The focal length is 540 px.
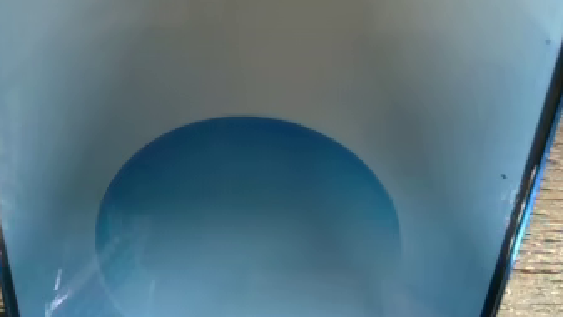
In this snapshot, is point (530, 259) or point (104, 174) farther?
point (530, 259)

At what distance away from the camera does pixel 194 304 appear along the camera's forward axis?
82 mm

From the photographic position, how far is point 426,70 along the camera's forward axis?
0.214ft

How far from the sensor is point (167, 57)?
64 mm

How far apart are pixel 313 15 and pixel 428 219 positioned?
0.032 meters

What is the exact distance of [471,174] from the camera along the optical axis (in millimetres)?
72

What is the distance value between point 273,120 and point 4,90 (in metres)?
0.034

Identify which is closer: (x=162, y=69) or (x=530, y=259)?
(x=162, y=69)

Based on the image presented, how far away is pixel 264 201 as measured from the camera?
73 millimetres

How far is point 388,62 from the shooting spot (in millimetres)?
65

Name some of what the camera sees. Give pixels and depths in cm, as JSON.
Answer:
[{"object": "phone", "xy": [256, 104], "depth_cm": 6.7}]

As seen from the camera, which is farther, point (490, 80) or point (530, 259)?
point (530, 259)

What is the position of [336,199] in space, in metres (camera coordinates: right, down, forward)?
(0.007, 0.005, 0.073)

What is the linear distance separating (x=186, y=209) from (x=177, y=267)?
10 mm

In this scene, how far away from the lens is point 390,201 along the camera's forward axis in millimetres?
74

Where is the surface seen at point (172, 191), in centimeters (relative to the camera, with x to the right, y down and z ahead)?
(-1.5, 0.4, 7.3)

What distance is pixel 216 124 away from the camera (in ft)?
0.223
